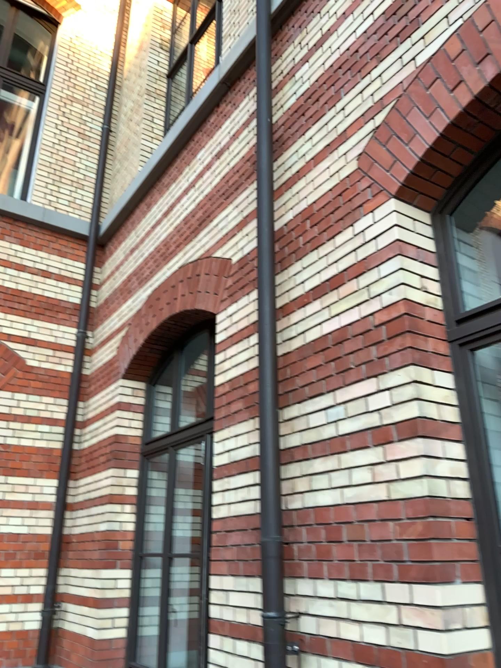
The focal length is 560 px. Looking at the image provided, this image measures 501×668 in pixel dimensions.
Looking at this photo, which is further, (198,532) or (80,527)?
(80,527)

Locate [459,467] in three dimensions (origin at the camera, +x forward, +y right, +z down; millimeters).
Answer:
(2086, 786, 525)

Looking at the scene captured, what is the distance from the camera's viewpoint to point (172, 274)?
4.29m

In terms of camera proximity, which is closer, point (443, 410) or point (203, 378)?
point (443, 410)

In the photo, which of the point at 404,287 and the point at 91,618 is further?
the point at 91,618

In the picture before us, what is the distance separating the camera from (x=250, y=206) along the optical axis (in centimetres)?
348

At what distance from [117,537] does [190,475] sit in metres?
1.04

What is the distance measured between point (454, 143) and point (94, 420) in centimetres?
363

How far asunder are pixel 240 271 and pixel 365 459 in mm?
1570

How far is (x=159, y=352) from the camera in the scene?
4871 millimetres

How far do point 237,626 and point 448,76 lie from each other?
8.80ft

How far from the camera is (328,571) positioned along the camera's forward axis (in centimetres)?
225

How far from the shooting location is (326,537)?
7.54ft

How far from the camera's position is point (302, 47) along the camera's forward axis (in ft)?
11.1

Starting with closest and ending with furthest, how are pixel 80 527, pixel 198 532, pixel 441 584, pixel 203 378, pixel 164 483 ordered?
pixel 441 584, pixel 198 532, pixel 203 378, pixel 80 527, pixel 164 483

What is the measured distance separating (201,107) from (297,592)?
3.68 m

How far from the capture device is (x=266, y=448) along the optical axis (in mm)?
2557

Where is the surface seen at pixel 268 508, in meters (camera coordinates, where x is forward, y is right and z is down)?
(2.44, 0.08, 0.80)

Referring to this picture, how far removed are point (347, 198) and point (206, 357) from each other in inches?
69.1

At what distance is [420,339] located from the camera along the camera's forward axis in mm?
2303

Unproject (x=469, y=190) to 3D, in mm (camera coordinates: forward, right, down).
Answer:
(2648, 1048, -650)

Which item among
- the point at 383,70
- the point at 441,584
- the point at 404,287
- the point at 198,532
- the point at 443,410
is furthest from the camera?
the point at 198,532

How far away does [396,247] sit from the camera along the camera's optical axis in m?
2.45
